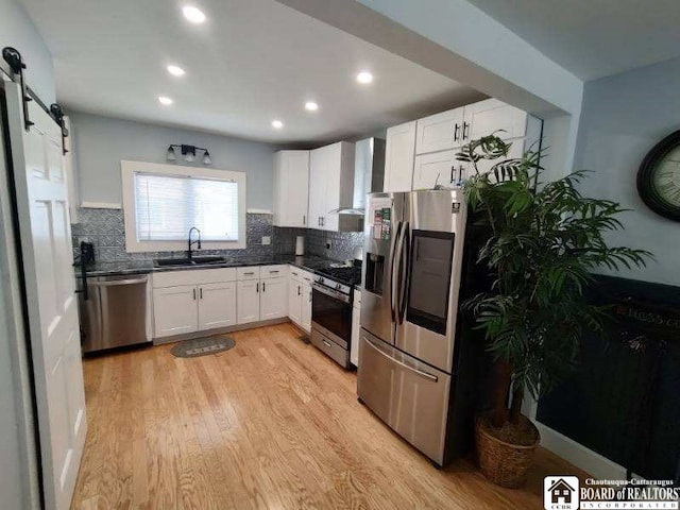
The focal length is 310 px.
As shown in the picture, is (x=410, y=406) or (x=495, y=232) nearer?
(x=495, y=232)

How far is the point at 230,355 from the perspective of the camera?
3.30 meters

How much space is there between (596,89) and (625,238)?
937mm

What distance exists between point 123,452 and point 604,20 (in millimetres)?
3469

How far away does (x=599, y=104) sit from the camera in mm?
1917

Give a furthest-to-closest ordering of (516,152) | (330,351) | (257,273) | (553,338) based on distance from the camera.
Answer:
(257,273), (330,351), (516,152), (553,338)

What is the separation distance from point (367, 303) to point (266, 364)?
4.49 ft

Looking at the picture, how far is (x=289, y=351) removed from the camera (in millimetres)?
3465

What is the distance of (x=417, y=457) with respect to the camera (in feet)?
6.72

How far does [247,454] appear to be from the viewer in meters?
1.99

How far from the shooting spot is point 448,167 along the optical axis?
2.38 meters

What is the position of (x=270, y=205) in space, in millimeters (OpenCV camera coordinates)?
(-1016, -721, 4531)

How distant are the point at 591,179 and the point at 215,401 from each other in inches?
124

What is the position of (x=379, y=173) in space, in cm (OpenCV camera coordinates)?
(42, -86, 327)

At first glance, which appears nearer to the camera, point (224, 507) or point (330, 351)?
point (224, 507)

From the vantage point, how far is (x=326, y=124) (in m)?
3.38

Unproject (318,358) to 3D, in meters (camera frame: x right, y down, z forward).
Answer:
(-0.23, 1.11, 3.33)

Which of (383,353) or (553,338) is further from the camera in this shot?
(383,353)

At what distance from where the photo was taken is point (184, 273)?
11.5ft

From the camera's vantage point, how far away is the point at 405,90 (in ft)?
7.69

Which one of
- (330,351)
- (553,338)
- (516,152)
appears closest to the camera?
(553,338)

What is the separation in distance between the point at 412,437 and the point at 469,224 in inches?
57.1

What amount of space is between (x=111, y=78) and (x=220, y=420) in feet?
8.87
